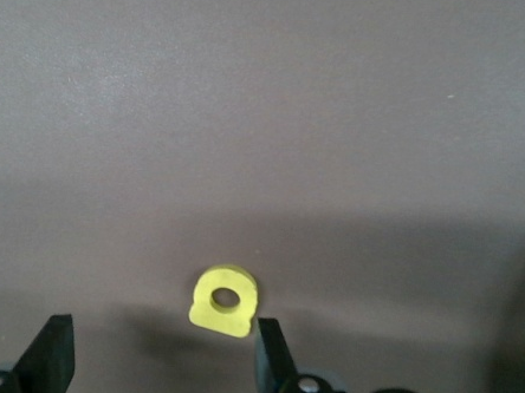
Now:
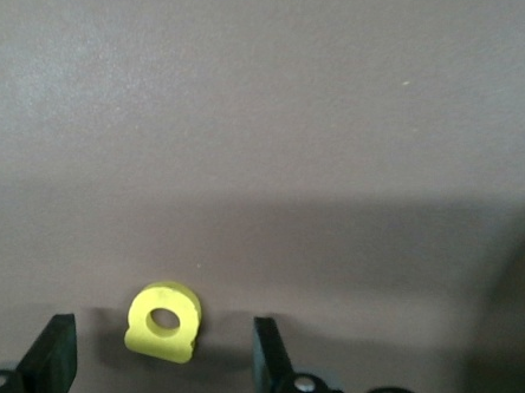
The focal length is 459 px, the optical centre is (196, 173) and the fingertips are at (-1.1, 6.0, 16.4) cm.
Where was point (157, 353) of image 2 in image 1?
[219, 328]
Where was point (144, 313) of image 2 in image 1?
[208, 291]
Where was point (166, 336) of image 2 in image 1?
[227, 312]
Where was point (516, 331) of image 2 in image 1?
out of view
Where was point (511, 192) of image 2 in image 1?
out of view
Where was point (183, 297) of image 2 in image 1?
[244, 279]
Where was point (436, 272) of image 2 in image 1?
[457, 280]
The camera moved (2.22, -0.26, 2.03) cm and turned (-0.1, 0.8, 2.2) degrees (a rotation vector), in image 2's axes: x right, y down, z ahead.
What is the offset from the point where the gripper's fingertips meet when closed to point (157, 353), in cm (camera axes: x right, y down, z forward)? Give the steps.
Same point in image 1: (219, 328)
Lens distortion: small
With the camera's turn undone = (219, 328) rotated by (0.1, -0.8, -2.2) degrees = (218, 326)
Parallax in x = 218 - 157 = 61 px
Pixels from centre = 218 - 196 = 22 px
Depth = (focal length * move right - pixels from centre * move ahead) / parallax = (459 * 2.22 - 22 * 2.03) / 61 = (1018.98 - 44.66) / 61 = 974.32 / 61 = 16.0 cm
Right of the camera = (x - centre x) * depth / focal length = (157 - 196) * 16.0 / 459 = -1.4 cm
Down from the camera = (y - centre y) * depth / focal length = (353 - 173) * 16.0 / 459 = 6.3 cm
Offset = (right, down, depth) - fingertips = (-1.4, 6.3, 16.0) - (-1.1, 6.0, 16.4) = (-0.3, 0.3, -0.4) cm
Between the fingers? yes
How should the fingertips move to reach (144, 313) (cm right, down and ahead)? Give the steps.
Same point in image 1: (208, 291)
Lens distortion: small
With the camera's turn undone = (208, 291) rotated by (0.1, -0.8, -2.2) degrees = (206, 290)
Parallax in x = 206 - 144 = 62 px
Pixels from centre = 206 - 196 = 10 px
Depth = (focal length * move right - pixels from centre * move ahead) / parallax = (459 * 2.22 - 10 * 2.03) / 62 = (1018.98 - 20.3) / 62 = 998.68 / 62 = 16.1 cm
Right of the camera = (x - centre x) * depth / focal length = (144 - 196) * 16.1 / 459 = -1.8 cm
Down from the camera = (y - centre y) * depth / focal length = (313 - 173) * 16.1 / 459 = 4.9 cm
Offset = (right, down, depth) - fingertips = (-1.8, 4.9, 16.1) - (-1.1, 6.0, 16.4) = (-0.7, -1.1, -0.3) cm
Between the fingers? maybe
